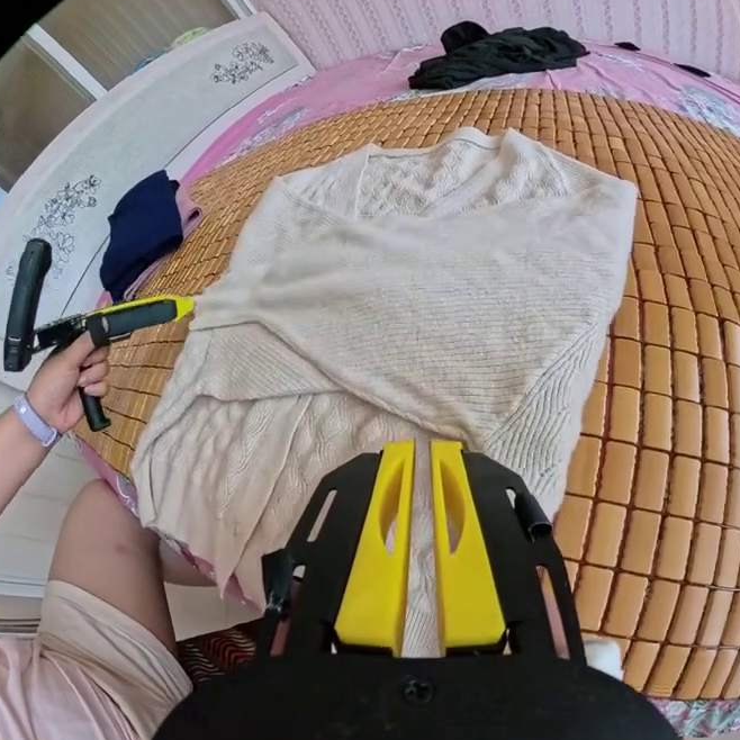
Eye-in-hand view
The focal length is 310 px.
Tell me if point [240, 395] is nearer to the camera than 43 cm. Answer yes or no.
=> yes
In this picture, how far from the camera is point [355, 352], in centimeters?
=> 21 cm
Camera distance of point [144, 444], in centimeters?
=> 28 cm
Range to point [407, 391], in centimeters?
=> 18 cm
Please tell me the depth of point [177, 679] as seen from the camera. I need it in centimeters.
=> 18 cm
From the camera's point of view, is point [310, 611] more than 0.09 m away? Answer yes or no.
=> no
